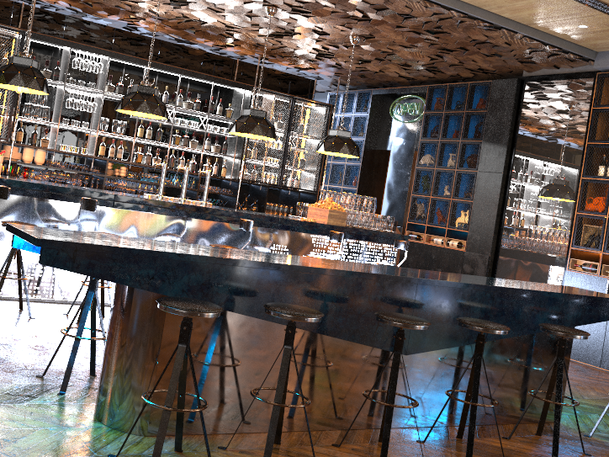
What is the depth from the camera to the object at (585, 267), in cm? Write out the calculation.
Edge pixels: (569, 263), (598, 269)
Physical span across the line of sight: about 36.2 cm
Span in pixels = sqrt((598 - 569)^2 + (269 - 263)^2) = 30 px
Focal length: about 750 px
Depth = focal length * physical span / span in pixels = 750 * 36.2 / 30 = 905.0 cm
